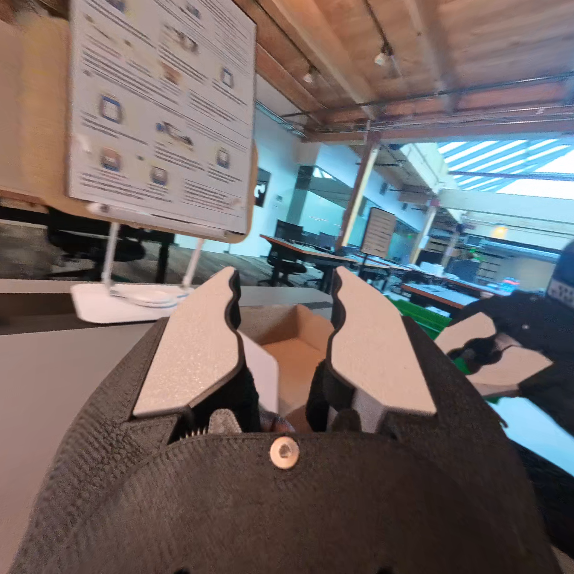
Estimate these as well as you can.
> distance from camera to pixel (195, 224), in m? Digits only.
0.439
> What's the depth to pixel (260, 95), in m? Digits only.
4.623
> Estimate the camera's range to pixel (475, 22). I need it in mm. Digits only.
2526
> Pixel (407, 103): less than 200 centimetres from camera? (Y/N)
N
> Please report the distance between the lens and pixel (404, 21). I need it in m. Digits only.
2.734
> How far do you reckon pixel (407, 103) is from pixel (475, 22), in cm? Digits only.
157.3
